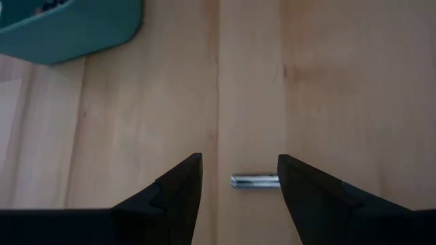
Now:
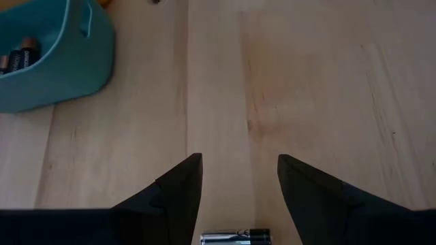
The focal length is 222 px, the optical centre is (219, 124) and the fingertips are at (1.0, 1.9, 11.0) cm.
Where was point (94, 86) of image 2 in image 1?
[123, 34]
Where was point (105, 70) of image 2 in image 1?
[135, 17]
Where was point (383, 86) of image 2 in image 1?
out of view
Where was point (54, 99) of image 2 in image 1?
[85, 50]
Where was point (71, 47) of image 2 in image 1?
out of view
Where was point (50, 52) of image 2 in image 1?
out of view
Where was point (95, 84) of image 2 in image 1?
[125, 32]
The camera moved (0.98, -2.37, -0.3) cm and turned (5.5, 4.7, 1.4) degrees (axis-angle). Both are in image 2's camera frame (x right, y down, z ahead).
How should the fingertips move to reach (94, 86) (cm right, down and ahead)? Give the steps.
In image 1: (123, 34)
Lens distortion: small
Without the rotation = (123, 34) rotated by (-5.5, -4.7, -1.4) degrees = (102, 58)
Disparity in y = 58 - 86 = -28 px
Pixels from centre = 58 - 124 = -66 px
Depth = (focal length * move down - pixels from centre * move ahead) / disparity = (222 * (-2.37) - (-66) * (-0.3)) / (-28) = (-526.14 - 19.8) / (-28) = -545.94 / (-28) = 19.5 cm
Right of the camera = (x - centre x) * depth / focal length = (94 - 219) * 19.5 / 222 = -11.0 cm
Down from the camera = (y - centre y) * depth / focal length = (86 - 124) * 19.5 / 222 = -3.3 cm
From the fingertips = (right, down, depth) - fingertips = (-11.0, -3.3, 19.5) - (1.0, 1.9, 11.0) = (-12.0, -5.2, 8.5) cm
Would closing now pinch that exact spot? no
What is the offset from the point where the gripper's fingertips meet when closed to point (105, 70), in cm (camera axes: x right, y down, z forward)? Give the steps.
In image 1: (135, 17)
Lens distortion: small
Without the rotation = (135, 17) rotated by (-5.5, -4.7, -1.4) degrees = (115, 41)
Disparity in y = 41 - 70 = -29 px
Pixels from centre = 41 - 124 = -83 px
Depth = (focal length * move down - pixels from centre * move ahead) / disparity = (222 * (-2.37) - (-83) * (-0.3)) / (-29) = (-526.14 - 24.9) / (-29) = -551.04 / (-29) = 19.0 cm
Right of the camera ≈ -9.9 cm
Down from the camera ≈ -4.7 cm
From the fingertips = (right, down, depth) - fingertips = (-9.9, -4.7, 19.0) - (1.0, 1.9, 11.0) = (-10.9, -6.6, 8.0) cm
Would closing now pinch that exact spot? no
